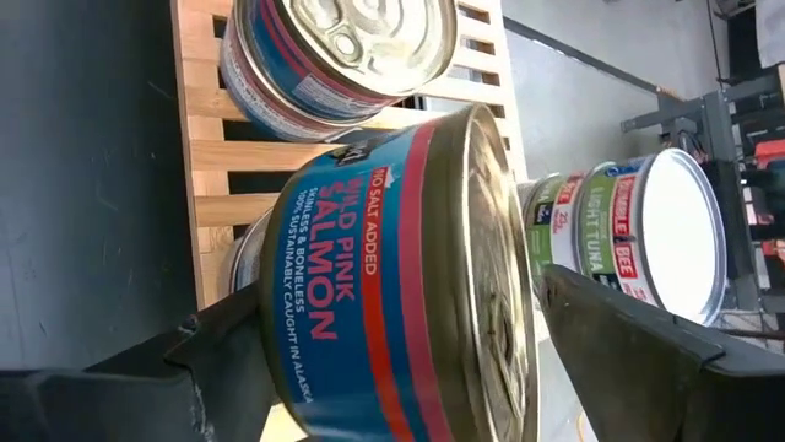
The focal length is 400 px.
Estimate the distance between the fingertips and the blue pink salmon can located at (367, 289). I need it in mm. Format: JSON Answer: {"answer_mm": 40}
